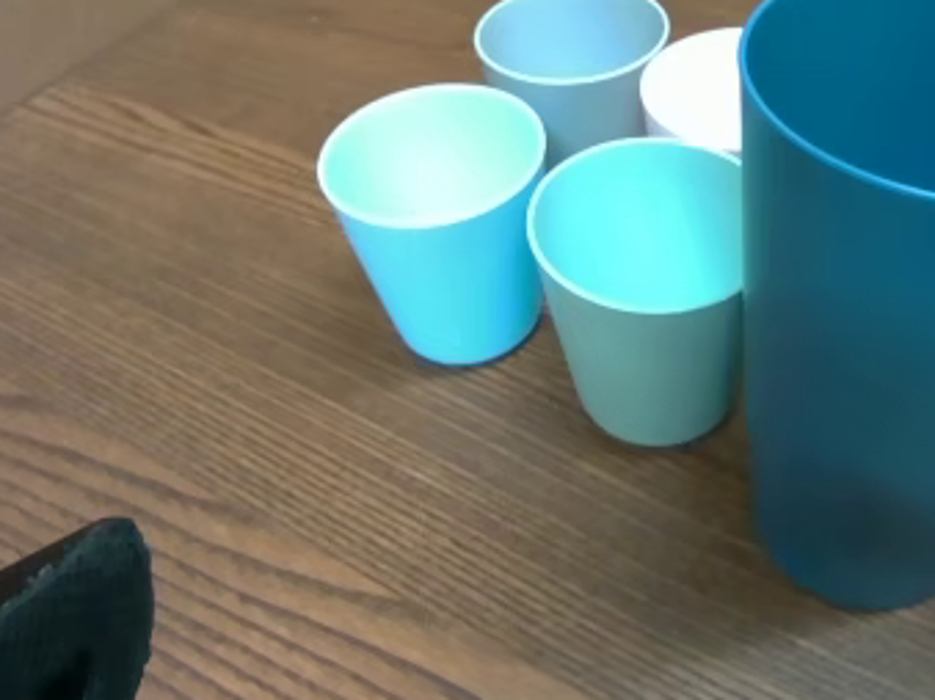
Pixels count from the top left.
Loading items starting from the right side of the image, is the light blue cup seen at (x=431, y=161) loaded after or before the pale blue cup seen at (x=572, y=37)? after
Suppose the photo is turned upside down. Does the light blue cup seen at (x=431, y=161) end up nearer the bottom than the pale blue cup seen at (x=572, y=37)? no
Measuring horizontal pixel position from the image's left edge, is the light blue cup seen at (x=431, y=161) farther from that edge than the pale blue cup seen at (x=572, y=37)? no
